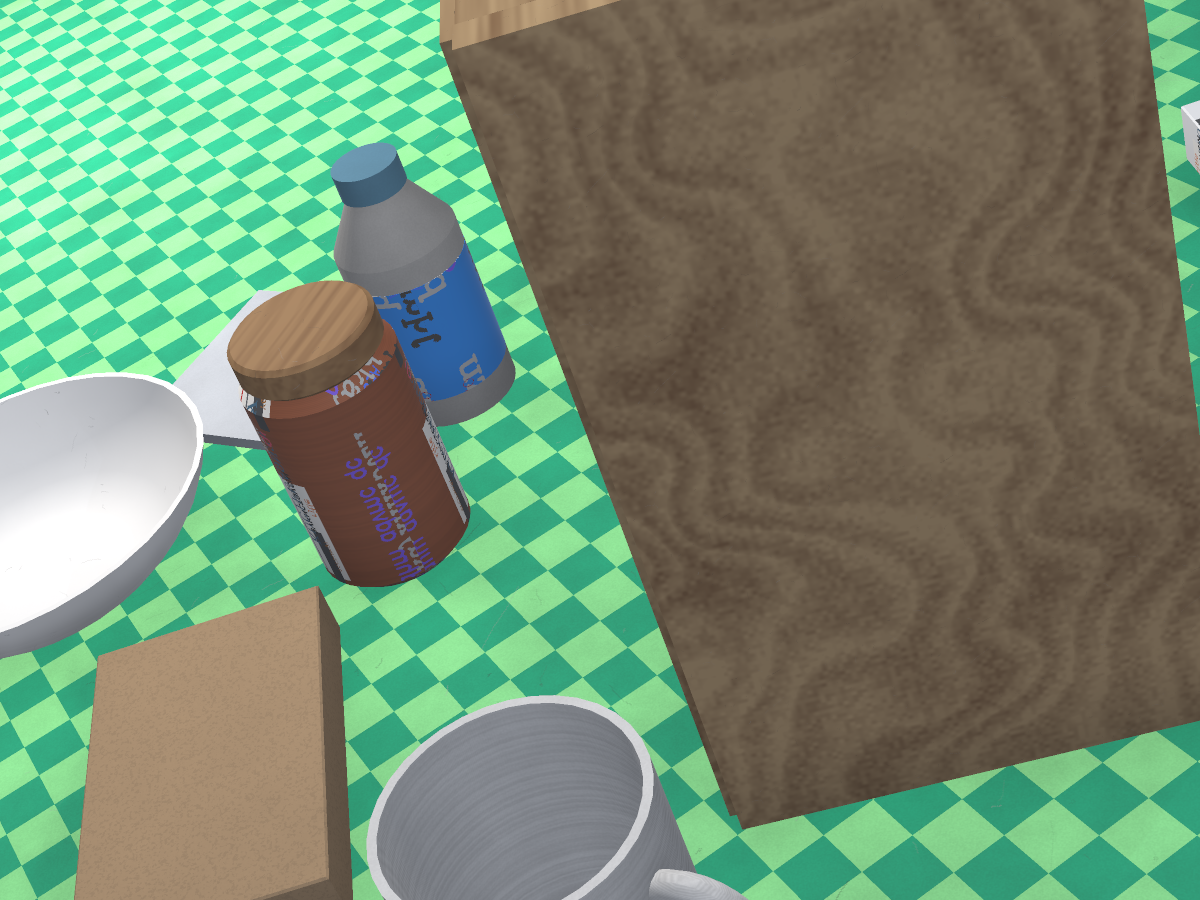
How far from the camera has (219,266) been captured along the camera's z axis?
41.97 inches

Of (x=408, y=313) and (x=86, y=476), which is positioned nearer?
(x=408, y=313)

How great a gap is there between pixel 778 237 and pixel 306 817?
292 mm

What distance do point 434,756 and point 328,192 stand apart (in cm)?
58.0

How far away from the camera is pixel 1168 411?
0.563 m

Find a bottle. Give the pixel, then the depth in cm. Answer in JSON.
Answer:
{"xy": [421, 283], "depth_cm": 84.5}

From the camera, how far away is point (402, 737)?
2.438 feet

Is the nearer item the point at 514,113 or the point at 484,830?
the point at 514,113

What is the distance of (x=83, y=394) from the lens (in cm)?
92.5

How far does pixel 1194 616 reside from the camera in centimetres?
61.3

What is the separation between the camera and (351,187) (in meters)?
0.829

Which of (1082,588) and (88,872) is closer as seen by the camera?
(1082,588)

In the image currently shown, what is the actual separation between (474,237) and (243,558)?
238mm

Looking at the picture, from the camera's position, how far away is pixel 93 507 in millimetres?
914

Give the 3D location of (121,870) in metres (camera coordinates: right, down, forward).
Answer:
(-0.169, 0.149, 0.694)

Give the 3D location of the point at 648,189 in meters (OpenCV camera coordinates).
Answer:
(0.013, -0.068, 0.508)

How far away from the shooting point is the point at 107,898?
686 mm

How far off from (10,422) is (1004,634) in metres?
0.520
